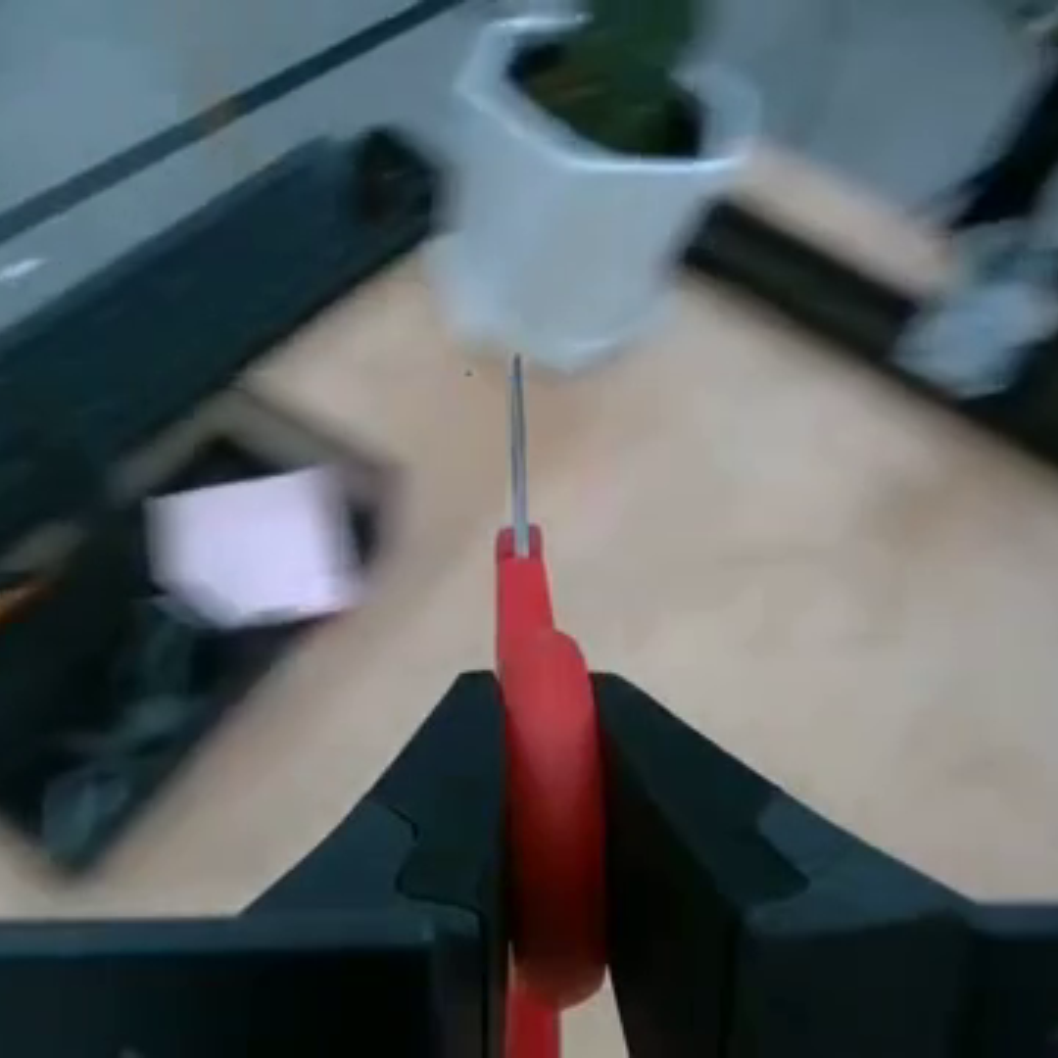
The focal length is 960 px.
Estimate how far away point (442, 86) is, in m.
2.262
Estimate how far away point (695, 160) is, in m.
0.463
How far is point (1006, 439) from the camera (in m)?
0.555
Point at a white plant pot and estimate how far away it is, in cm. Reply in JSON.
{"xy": [568, 216], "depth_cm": 45.2}
